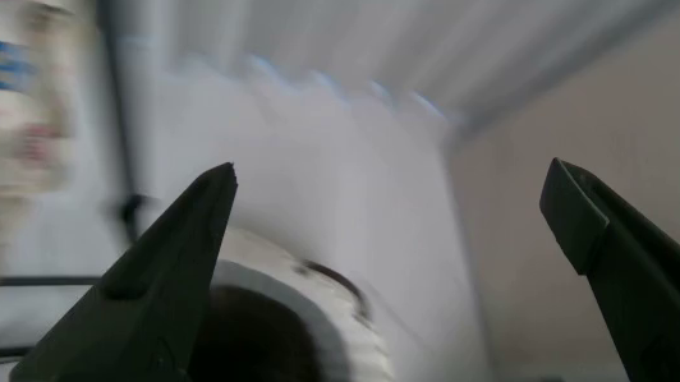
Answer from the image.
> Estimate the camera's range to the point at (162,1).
107.2 centimeters
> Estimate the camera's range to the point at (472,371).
132.8 centimeters
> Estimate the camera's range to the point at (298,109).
139.6 centimeters
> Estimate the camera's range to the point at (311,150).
136.3 centimeters
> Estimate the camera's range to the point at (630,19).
103.6 centimeters
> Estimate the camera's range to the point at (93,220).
105.0 centimeters
